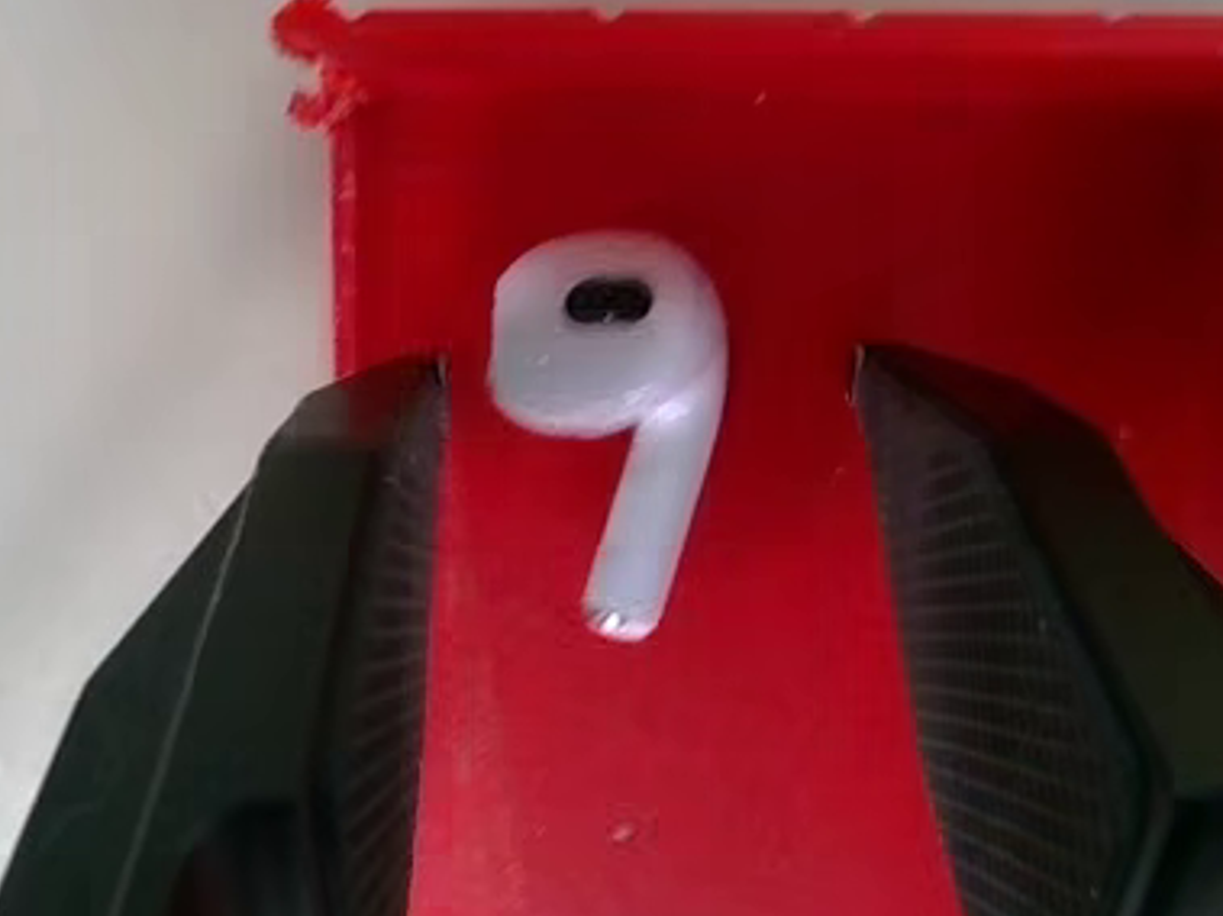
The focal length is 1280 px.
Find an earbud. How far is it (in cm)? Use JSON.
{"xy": [611, 337], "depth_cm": 9.6}
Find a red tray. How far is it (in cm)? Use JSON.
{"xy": [924, 156], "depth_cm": 10.3}
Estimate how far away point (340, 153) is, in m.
0.10
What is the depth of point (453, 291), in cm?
10.6
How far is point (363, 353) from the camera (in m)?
0.11
